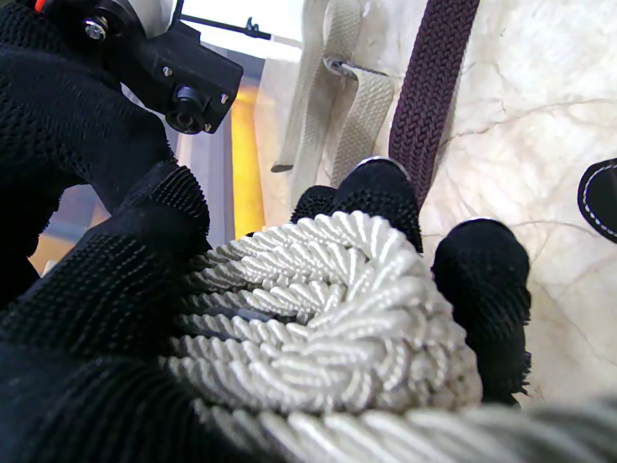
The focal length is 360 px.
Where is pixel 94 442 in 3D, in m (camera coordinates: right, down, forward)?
(-0.027, 0.026, 0.042)

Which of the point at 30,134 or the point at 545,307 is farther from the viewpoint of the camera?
the point at 545,307

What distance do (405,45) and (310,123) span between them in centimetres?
14.4

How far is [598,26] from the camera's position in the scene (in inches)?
6.56

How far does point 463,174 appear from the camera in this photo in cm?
23.0

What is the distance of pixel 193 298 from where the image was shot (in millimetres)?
78

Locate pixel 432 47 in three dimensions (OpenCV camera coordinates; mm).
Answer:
(77, -114, 235)

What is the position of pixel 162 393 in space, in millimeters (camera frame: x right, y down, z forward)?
(-22, 24, 51)

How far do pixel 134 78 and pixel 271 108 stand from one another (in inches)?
23.31

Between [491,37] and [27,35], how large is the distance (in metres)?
0.230

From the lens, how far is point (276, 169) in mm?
536

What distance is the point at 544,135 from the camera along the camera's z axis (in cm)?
18.4

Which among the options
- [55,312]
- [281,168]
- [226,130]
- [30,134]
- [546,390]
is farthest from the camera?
[226,130]

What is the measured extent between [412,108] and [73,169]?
195mm

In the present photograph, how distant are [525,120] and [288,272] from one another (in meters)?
0.175

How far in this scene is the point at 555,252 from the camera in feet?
0.567

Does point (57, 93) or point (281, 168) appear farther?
point (281, 168)

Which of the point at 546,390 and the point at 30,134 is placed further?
the point at 546,390

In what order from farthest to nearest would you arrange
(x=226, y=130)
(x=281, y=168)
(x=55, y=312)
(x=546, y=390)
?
(x=226, y=130), (x=281, y=168), (x=546, y=390), (x=55, y=312)

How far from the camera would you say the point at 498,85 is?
0.695 ft

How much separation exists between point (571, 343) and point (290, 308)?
0.489ft

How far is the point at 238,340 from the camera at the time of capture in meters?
0.069

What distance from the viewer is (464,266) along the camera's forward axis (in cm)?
8.8
